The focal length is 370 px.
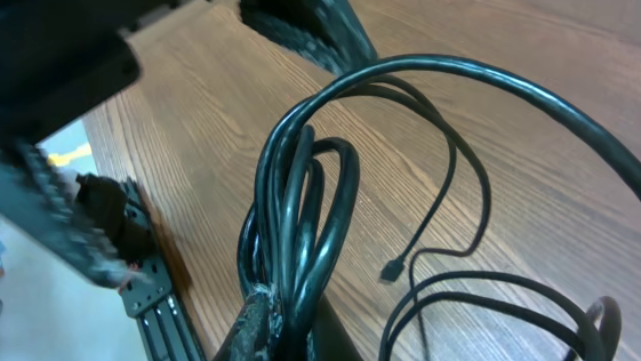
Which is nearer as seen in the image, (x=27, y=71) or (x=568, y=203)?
(x=27, y=71)

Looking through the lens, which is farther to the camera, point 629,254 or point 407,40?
point 407,40

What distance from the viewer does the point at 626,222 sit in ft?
1.405

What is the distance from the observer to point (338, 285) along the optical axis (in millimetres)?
460

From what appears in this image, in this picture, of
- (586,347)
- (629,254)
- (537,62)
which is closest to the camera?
(586,347)

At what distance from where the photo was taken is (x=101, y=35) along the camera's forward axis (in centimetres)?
12.7

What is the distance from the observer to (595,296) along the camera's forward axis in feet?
1.299

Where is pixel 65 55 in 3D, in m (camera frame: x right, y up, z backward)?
(-0.089, 0.043, -0.122)

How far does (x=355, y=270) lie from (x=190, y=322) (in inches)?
8.70

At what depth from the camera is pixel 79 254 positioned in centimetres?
8.9

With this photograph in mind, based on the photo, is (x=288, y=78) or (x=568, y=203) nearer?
(x=568, y=203)

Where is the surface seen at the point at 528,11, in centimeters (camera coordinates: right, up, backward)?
(35.8, 29.1, -64.7)

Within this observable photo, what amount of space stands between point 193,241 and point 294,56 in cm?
40.8

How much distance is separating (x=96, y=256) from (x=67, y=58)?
3.02 inches

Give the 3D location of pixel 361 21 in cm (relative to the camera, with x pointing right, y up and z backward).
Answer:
(8.2, 32.1, -74.3)

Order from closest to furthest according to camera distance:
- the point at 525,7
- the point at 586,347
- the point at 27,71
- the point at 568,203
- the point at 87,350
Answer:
the point at 27,71
the point at 586,347
the point at 568,203
the point at 525,7
the point at 87,350

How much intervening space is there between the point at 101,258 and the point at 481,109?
0.565m

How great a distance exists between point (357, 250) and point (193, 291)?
0.228 metres

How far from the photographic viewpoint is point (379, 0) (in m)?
0.767

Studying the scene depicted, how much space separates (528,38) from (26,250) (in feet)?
7.212

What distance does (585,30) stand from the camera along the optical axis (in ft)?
1.953

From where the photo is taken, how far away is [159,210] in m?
0.590

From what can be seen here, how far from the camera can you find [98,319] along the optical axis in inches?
57.08
